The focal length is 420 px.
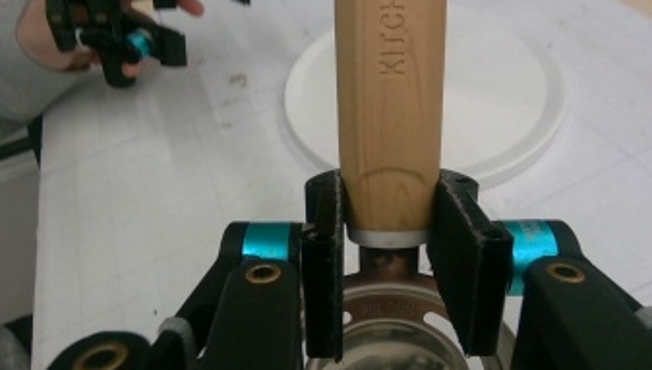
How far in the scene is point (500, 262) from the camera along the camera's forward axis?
71mm

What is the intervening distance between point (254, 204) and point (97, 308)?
111 mm

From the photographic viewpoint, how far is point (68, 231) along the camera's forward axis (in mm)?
294

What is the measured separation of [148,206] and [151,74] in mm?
160

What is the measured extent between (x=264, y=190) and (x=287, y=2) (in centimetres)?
25.1

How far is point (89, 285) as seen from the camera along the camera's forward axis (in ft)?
0.866

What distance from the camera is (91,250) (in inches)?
11.02

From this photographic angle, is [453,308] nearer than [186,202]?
Yes

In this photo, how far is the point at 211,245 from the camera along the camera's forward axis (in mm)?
268

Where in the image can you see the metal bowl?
(389, 365)

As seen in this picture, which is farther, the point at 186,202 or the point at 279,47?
the point at 279,47

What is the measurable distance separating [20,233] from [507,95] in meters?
1.367

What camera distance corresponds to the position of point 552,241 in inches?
2.90

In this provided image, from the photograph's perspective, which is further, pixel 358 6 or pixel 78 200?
pixel 78 200

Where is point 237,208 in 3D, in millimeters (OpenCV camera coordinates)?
(-59, 16, 283)

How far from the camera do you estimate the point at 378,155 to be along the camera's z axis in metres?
0.095

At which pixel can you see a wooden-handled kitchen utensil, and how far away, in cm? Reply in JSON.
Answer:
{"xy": [389, 82], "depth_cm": 9.2}

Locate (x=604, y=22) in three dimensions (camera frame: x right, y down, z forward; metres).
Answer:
(0.237, -0.139, 0.347)

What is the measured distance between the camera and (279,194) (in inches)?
11.20
